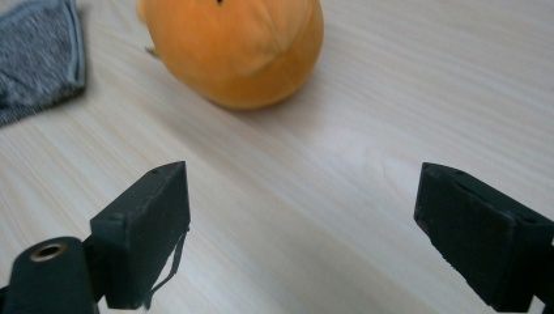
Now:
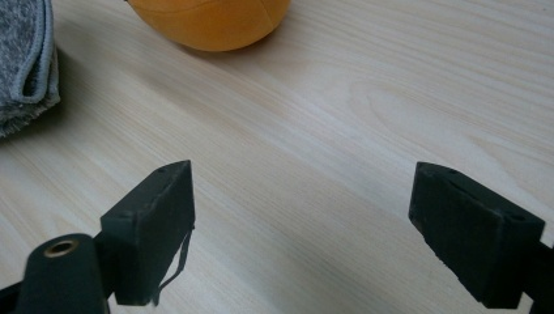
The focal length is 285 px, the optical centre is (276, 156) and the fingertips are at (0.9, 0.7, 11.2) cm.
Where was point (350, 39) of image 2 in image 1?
[368, 102]
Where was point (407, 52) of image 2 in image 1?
[421, 120]
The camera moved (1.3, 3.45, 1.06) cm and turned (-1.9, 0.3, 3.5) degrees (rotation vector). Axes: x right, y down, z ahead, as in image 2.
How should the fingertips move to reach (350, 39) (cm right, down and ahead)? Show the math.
In image 1: (368, 102)
Lens distortion: small
With the camera's turn undone = (368, 102) rotated by (1.9, -0.3, -3.5) degrees = (363, 87)
Shift in y = 87 - 39 = 48 px
Pixels from centre = 87 - 156 = -69 px
Depth = (focal length × move down - pixels from centre × move ahead) / shift = (285 × 3.45 - (-69) × 1.06) / 48 = (983.25 - (-73.14)) / 48 = 1056.39 / 48 = 22.0 cm
Right of the camera = (x - centre x) × depth / focal length = (350 - 276) × 22.0 / 285 = 5.7 cm
Down from the camera = (y - centre y) × depth / focal length = (39 - 156) × 22.0 / 285 = -9.0 cm
From the fingertips = (right, down, depth) - fingertips = (5.7, -9.0, 22.0) - (0.9, 0.7, 11.2) = (4.8, -9.7, 10.8) cm
If I closed now, would that point be between the fingertips? no
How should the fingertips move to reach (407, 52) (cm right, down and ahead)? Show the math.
In image 1: (421, 120)
Lens distortion: small
With the camera's turn undone = (421, 120) rotated by (1.9, -0.3, -3.5) degrees = (417, 102)
Shift in y = 102 - 52 = 50 px
Pixels from centre = 102 - 156 = -54 px
Depth = (focal length × move down - pixels from centre × move ahead) / shift = (285 × 3.45 - (-54) × 1.06) / 50 = (983.25 - (-57.24)) / 50 = 1040.49 / 50 = 20.8 cm
Right of the camera = (x - centre x) × depth / focal length = (407 - 276) × 20.8 / 285 = 9.6 cm
Down from the camera = (y - centre y) × depth / focal length = (52 - 156) × 20.8 / 285 = -7.6 cm
From the fingertips = (right, down, depth) - fingertips = (9.6, -7.6, 20.8) - (0.9, 0.7, 11.2) = (8.7, -8.3, 9.6) cm
If I closed now, would that point be between the fingertips? no
